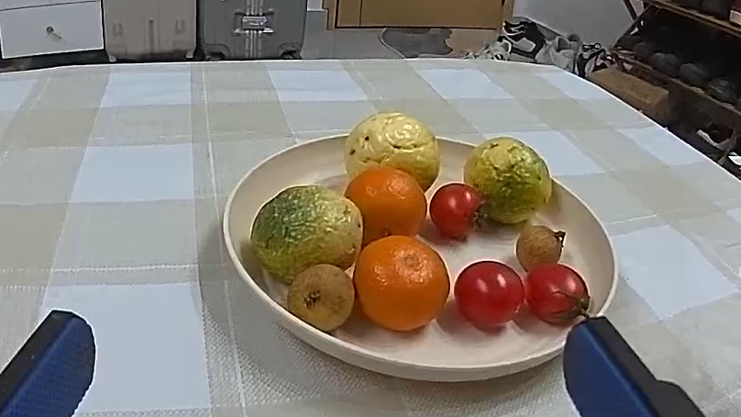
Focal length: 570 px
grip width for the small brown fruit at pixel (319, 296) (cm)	2.6
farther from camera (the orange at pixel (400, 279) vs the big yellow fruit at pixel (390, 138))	big yellow fruit
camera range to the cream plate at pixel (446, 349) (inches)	8.8
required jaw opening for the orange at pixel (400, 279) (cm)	3.9
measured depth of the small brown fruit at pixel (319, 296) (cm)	21.7
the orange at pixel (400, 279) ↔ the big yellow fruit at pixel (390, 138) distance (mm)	98
